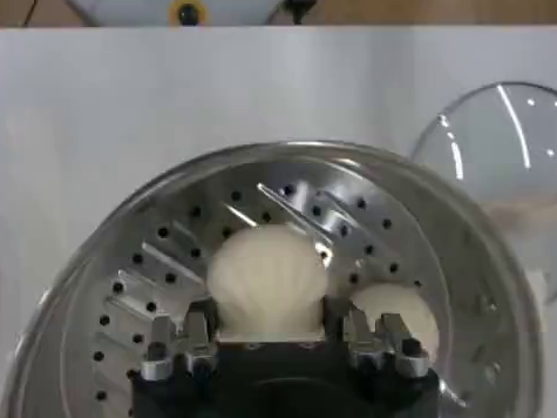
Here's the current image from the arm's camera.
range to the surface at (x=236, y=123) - 15.5in
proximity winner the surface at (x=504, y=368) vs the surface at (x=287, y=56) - The surface at (x=504, y=368)
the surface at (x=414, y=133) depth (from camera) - 17.8in
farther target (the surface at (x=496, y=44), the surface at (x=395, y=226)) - The surface at (x=496, y=44)
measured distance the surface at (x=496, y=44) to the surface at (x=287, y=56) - 10.3in
